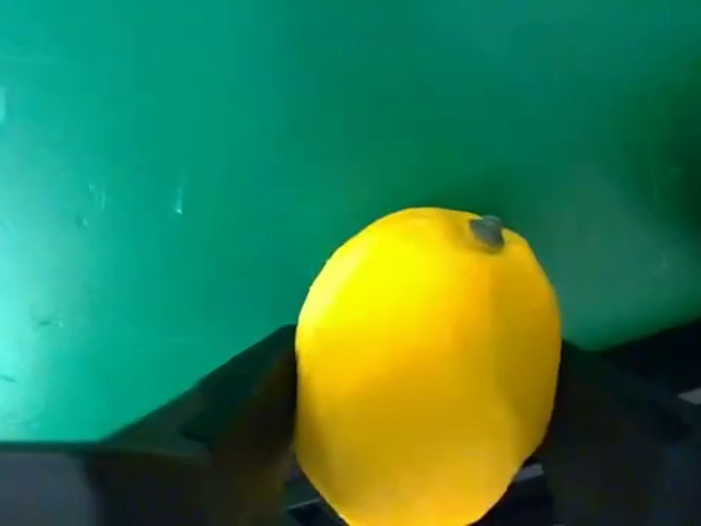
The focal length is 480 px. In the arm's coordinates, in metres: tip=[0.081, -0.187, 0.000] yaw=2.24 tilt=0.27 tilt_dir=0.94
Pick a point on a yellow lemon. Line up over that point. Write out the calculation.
Yellow lemon: at (428, 364)
Going straight down, the gripper lands at: (413, 349)
Error right in the picture ≈ -0.002 m
Error up in the picture ≈ 0.019 m (measured parallel to the ground, though from here the point appears below the landing spot)
Picture right, in the arm's axes = (cos(yaw), sin(yaw)) = (cos(2.24), sin(2.24)) = (-0.620, 0.784)
Picture up, in the arm's axes = (-sin(yaw), cos(yaw)) = (-0.784, -0.620)
Move = error right · picture right + error up · picture up = -0.002 · (-0.620, 0.784) + 0.019 · (-0.784, -0.620) = (-0.014, -0.013) m
Target = tip + move = (0.081, -0.187) + (-0.014, -0.013) = (0.067, -0.200) m
Length of the move = √((-0.014)² + (-0.013)²) = 0.019 m
Lined up before the move (within 0.02 m)? 0.019 < 0.02, so yes
